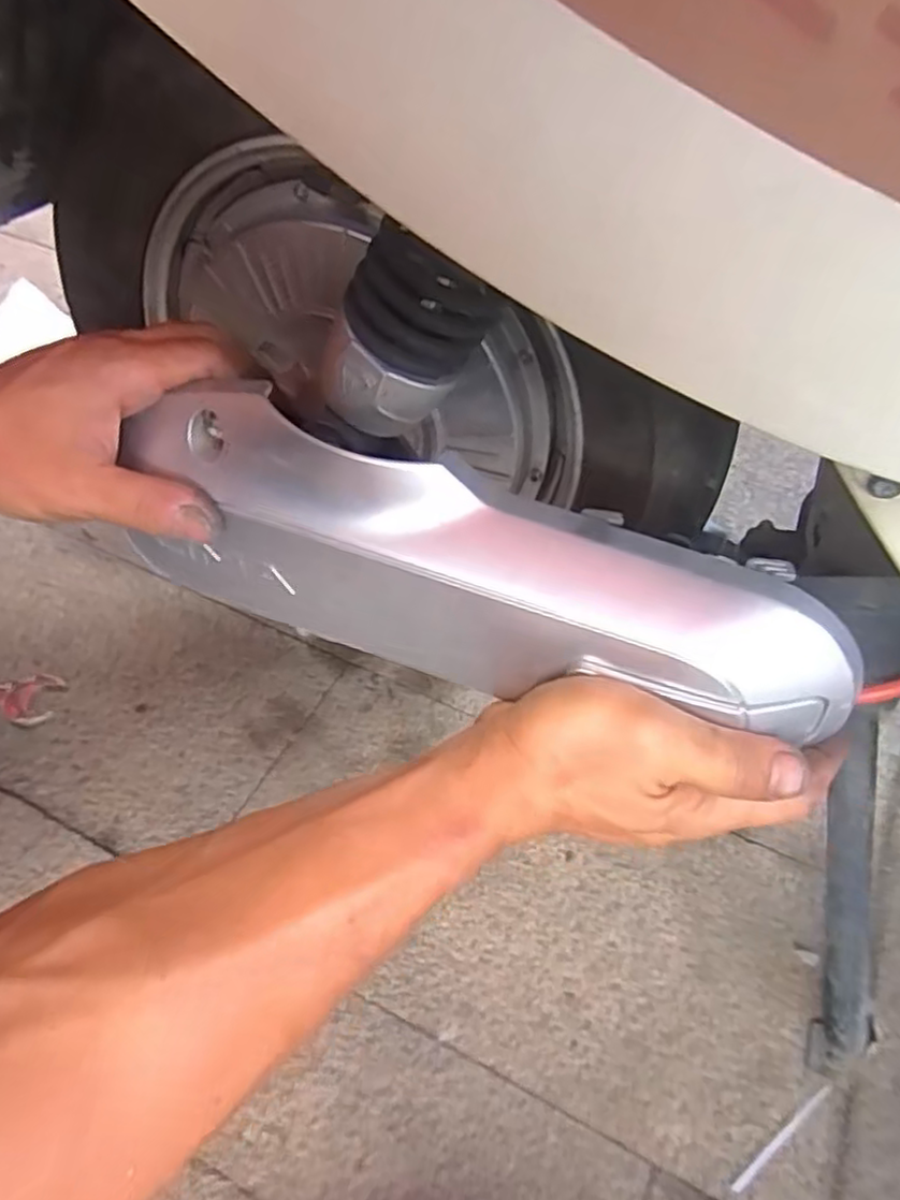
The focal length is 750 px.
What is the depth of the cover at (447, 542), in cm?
28.8
